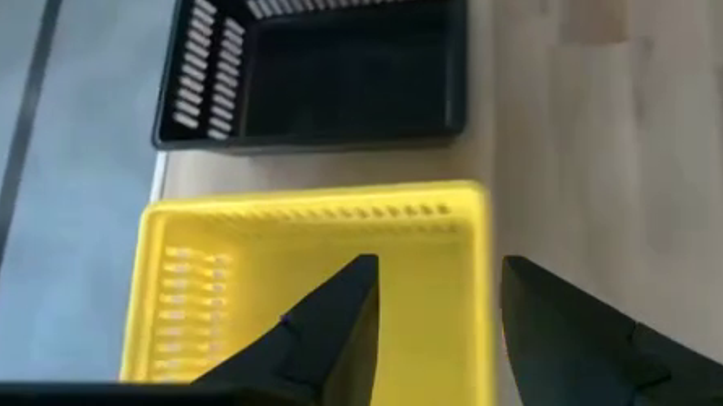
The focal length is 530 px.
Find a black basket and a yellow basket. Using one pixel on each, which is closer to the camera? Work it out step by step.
Black basket: pixel (317, 52), depth ≈ 35.3 cm
Yellow basket: pixel (238, 250), depth ≈ 30.4 cm
Compare the depths: 30.4 < 35.3
Answer: yellow basket
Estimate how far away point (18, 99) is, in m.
1.524
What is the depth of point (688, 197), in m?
0.279
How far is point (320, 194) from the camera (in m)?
0.245
